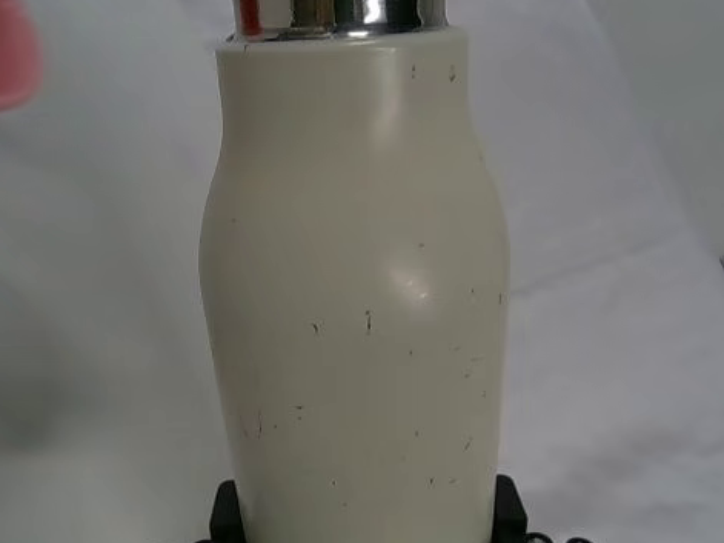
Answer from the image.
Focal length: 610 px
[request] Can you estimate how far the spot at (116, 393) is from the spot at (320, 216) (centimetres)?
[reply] ~17.0 cm.
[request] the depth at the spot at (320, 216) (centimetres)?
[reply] ~10.9 cm.
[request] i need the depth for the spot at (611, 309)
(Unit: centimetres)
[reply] ~52.0 cm.
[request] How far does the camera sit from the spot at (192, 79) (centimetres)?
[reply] ~47.4 cm.
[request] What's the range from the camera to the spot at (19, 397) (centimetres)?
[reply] ~19.8 cm.
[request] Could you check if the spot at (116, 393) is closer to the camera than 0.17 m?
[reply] No.
